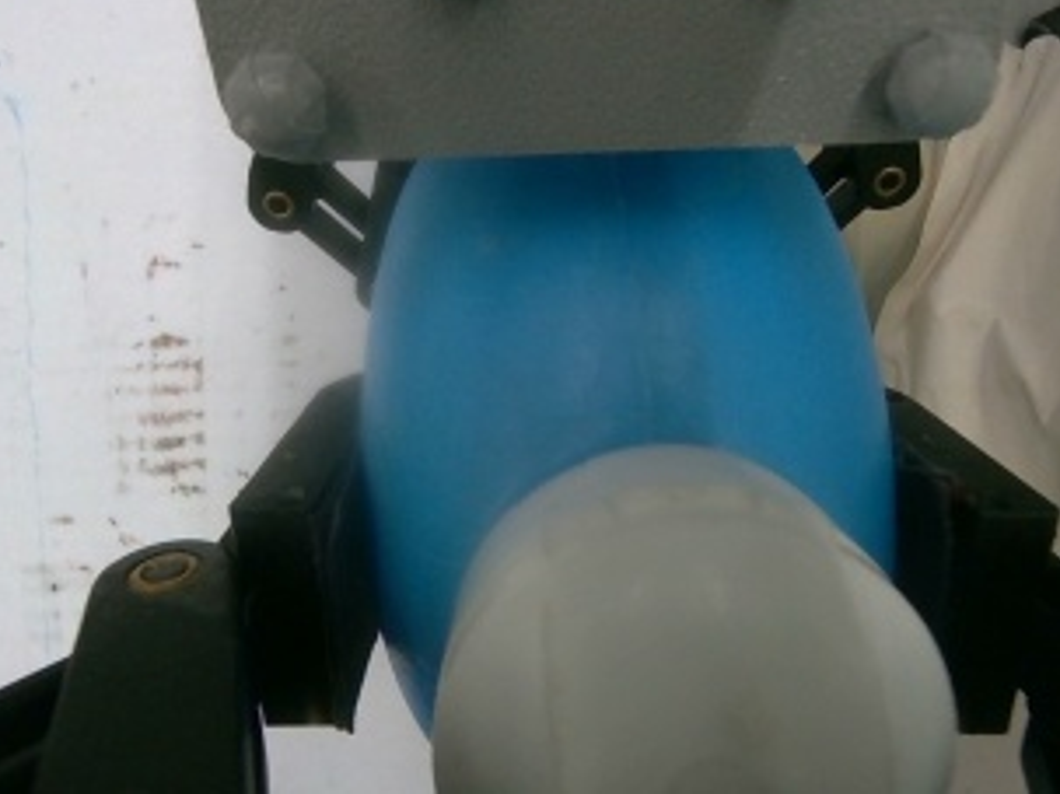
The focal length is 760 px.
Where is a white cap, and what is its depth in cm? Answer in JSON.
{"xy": [694, 652], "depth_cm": 5.3}
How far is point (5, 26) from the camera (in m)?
0.327
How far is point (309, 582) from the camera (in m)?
0.074
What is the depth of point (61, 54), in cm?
32.7
